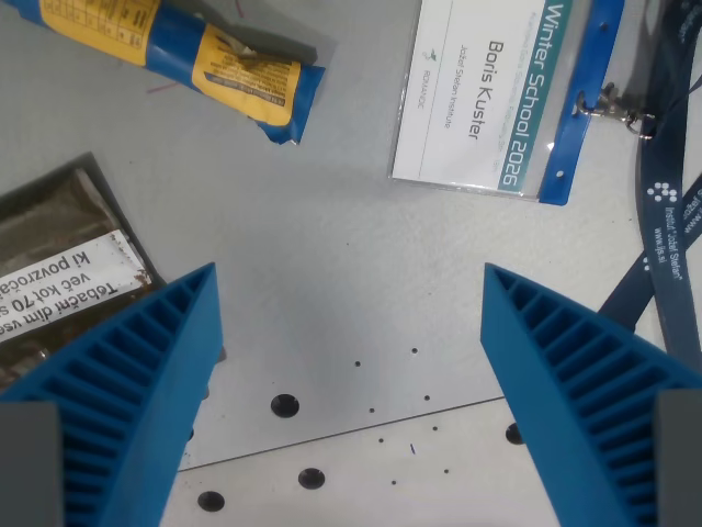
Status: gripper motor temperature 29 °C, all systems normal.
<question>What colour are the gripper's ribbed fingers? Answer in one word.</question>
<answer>Blue</answer>
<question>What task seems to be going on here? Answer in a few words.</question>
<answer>Unclear; open gripper over scattered items</answer>
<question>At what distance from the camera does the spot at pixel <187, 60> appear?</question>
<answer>302 mm</answer>
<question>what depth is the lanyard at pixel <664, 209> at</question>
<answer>364 mm</answer>
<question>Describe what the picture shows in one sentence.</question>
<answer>Two ribbed gripper fingers are open above a pale surface with small dark holes, with a name badge on a lanyard, a brown pouch with a warning label and a blue and yellow wrapper around them.</answer>
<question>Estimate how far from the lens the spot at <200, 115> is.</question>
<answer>345 mm</answer>
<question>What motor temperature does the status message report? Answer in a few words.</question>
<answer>29 °C</answer>
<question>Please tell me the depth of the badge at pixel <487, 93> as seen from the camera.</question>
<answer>342 mm</answer>
